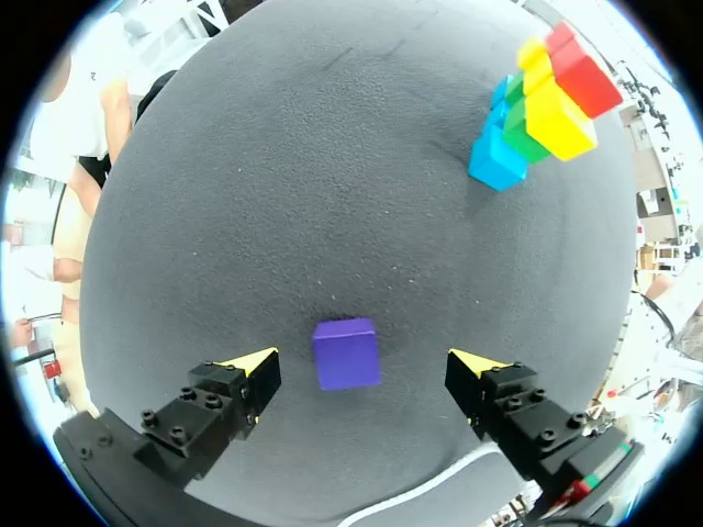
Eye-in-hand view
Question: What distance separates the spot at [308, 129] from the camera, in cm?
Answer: around 13.2 cm

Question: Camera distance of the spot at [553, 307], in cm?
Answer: around 14.9 cm

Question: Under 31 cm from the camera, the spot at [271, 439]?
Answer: yep

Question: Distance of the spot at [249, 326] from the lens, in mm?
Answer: around 131 mm

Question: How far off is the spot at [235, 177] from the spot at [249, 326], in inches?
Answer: around 3.9 in

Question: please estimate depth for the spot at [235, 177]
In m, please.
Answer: around 0.128 m

